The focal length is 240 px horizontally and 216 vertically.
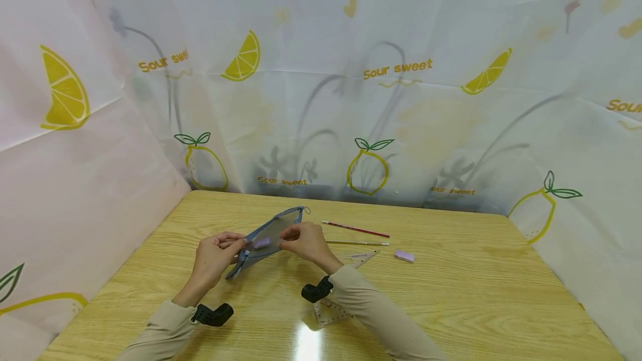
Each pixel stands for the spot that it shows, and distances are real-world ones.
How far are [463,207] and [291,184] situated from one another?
2.003ft

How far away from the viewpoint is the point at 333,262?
416mm

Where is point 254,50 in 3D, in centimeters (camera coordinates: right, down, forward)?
(-16.6, -32.9, 53.9)

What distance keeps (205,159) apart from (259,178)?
174 mm

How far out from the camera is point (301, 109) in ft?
2.104

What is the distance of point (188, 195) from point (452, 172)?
826 mm

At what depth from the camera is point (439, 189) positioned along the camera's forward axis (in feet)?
2.602

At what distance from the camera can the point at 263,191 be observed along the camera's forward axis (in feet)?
2.703

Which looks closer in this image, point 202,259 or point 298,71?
point 202,259

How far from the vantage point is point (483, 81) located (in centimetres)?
56.2

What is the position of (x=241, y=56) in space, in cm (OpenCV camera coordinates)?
(-19.2, -30.8, 52.7)

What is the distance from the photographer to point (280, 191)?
32.32 inches

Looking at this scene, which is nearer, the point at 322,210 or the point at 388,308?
the point at 388,308

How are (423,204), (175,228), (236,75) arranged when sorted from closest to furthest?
(236,75) < (175,228) < (423,204)

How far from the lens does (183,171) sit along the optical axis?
0.770 metres

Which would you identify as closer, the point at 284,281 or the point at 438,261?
the point at 284,281

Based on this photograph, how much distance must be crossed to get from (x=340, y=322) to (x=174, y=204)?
0.547 m

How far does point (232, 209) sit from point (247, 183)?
12.3 centimetres

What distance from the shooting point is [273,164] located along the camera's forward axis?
2.490 feet

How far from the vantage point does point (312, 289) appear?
410mm

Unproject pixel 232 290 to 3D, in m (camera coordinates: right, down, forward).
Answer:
(-0.193, 0.251, 0.483)

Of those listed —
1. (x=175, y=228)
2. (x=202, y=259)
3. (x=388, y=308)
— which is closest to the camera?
(x=388, y=308)

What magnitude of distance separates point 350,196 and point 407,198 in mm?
196
